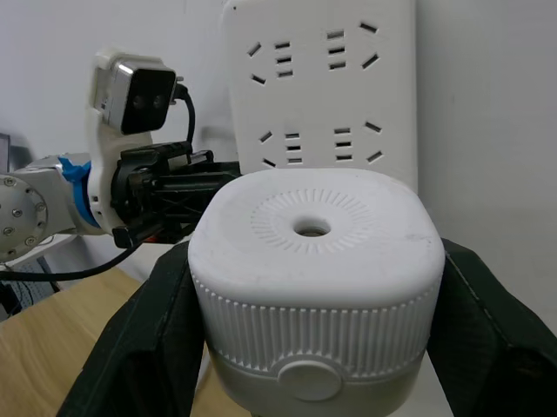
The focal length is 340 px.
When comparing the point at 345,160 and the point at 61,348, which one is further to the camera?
the point at 61,348

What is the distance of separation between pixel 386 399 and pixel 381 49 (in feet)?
0.44

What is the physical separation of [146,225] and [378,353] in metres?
0.20

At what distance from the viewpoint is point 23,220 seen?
0.23 metres

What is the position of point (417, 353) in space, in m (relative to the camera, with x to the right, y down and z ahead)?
(0.030, 0.032, 0.073)

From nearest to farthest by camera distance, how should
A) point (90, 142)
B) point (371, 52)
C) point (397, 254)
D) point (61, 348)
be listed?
point (397, 254) < point (371, 52) < point (90, 142) < point (61, 348)

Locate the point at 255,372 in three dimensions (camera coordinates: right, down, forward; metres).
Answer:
(-0.005, 0.035, 0.071)

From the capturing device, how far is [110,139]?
22.7cm

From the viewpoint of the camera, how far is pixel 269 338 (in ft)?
0.22

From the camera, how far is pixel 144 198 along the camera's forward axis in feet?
0.76

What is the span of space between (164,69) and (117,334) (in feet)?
0.68

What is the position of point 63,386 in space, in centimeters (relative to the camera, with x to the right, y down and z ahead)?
(-30.4, 25.3, 46.8)

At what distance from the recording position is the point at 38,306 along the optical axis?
622 mm

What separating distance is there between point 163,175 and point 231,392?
0.593 ft

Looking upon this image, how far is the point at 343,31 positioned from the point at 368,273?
123 mm

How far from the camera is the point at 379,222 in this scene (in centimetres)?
8.1

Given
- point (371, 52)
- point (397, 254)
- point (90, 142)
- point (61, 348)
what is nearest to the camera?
point (397, 254)

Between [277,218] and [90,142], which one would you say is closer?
[277,218]

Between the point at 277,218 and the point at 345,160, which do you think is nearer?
the point at 277,218

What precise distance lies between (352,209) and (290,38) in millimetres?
106

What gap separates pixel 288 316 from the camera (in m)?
0.06

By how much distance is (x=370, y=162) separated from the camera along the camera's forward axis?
167mm

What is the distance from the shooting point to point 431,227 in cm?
7.9
